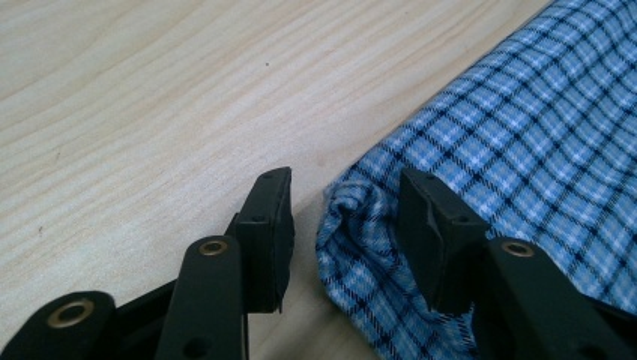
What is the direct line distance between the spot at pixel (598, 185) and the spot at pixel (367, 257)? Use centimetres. 7.8 centimetres
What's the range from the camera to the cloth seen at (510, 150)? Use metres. 0.095 metres
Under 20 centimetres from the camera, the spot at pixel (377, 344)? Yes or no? yes
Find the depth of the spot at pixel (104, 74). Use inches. 5.2 inches
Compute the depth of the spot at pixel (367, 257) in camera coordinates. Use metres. 0.091 metres
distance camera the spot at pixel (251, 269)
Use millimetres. 71 millimetres
